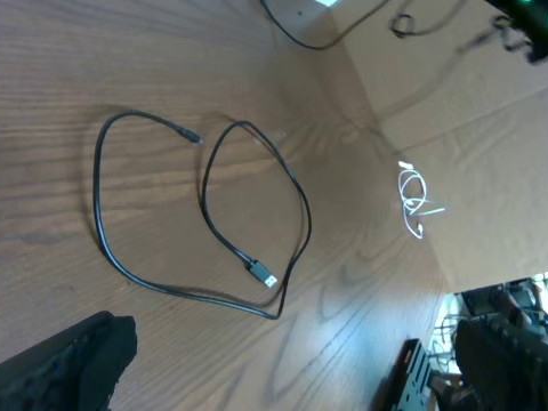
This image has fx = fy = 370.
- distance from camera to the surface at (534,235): 82 cm.
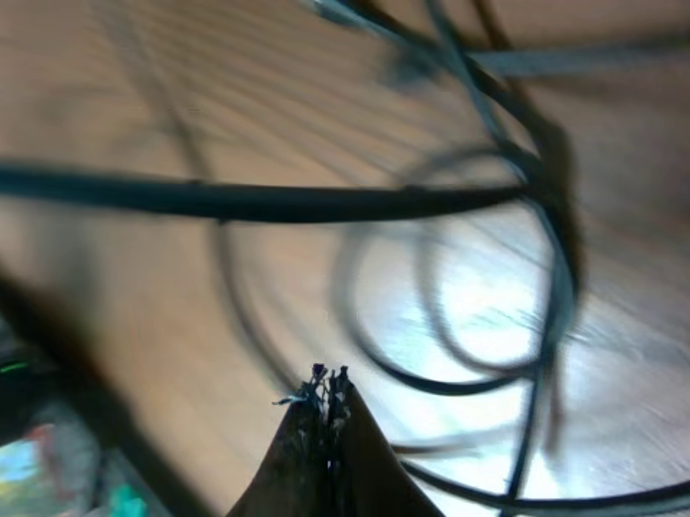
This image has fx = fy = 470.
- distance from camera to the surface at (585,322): 14 cm.
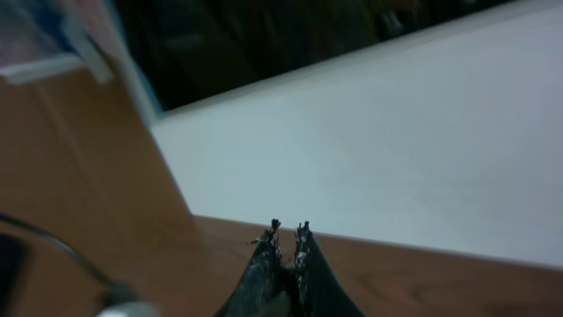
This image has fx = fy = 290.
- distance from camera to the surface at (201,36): 79 cm.
